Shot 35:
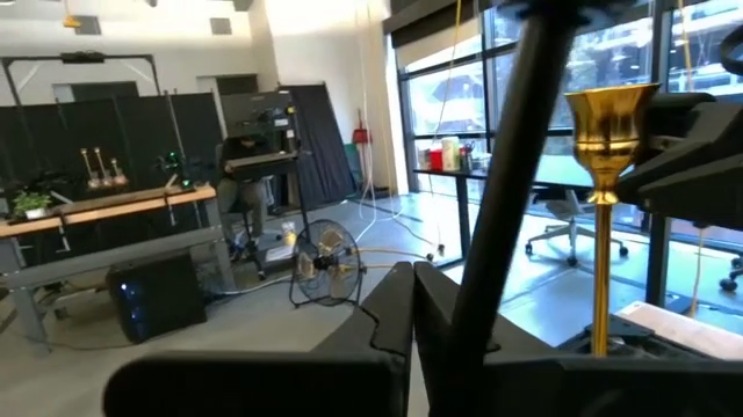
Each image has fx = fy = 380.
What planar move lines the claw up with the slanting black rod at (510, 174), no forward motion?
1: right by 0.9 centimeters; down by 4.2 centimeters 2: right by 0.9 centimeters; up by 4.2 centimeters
2
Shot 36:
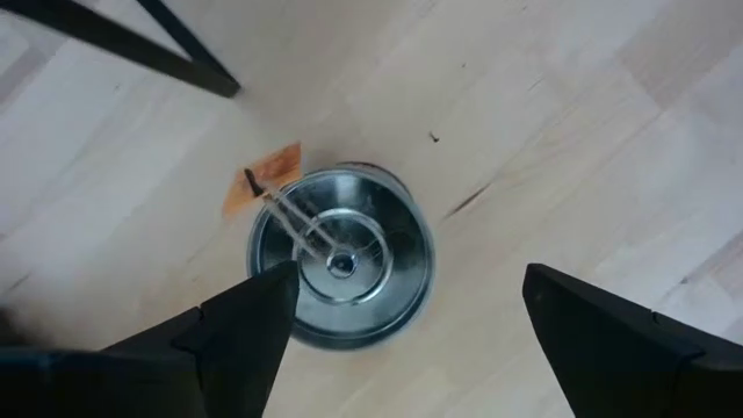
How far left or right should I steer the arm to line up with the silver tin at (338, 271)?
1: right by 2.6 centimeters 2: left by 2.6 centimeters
2
